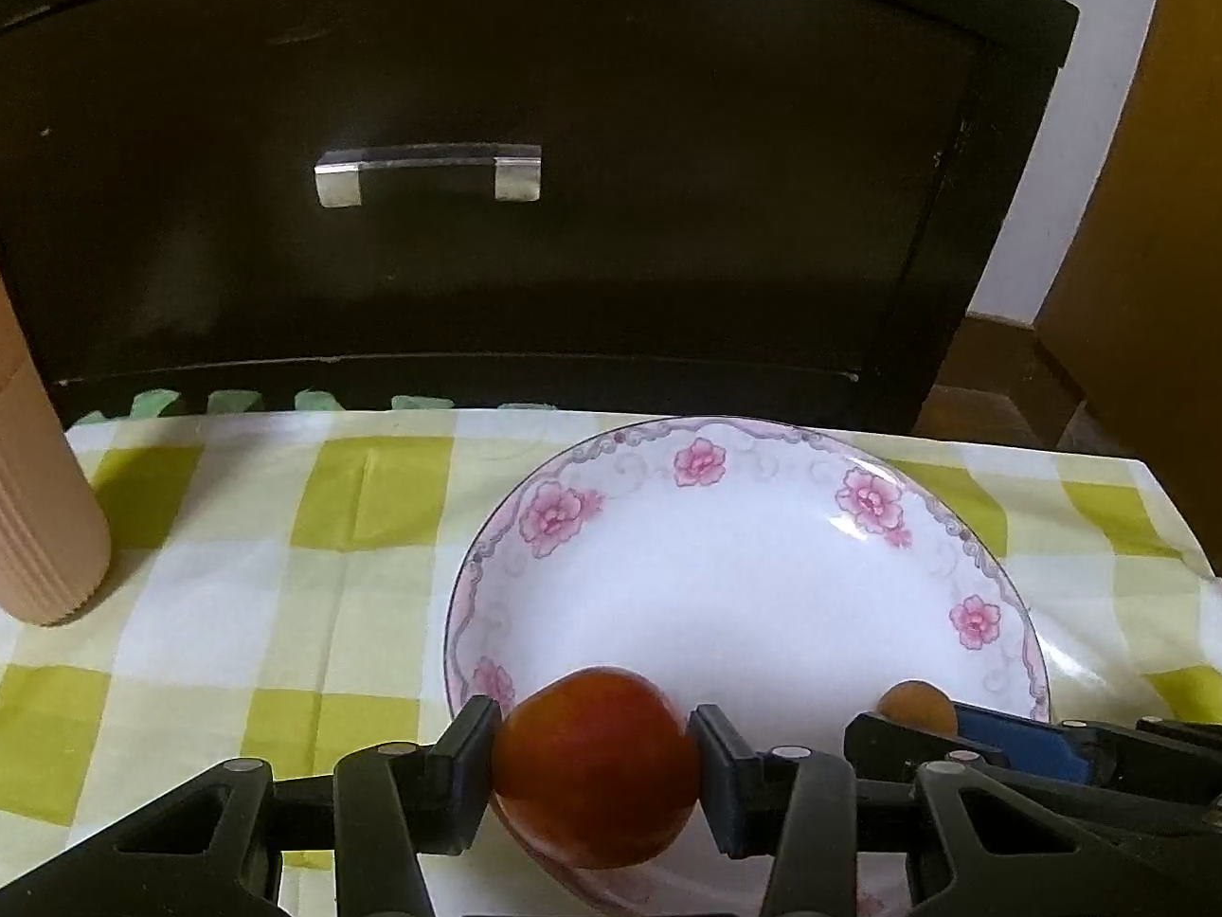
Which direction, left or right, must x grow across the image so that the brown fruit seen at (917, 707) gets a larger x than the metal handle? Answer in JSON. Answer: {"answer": "right"}
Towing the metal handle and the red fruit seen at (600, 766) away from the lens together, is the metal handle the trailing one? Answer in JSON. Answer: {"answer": "no"}
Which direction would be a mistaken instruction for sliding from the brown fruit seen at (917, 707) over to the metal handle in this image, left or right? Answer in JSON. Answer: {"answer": "right"}
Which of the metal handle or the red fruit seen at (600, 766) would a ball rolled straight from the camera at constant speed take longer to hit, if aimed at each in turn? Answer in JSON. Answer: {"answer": "the metal handle"}
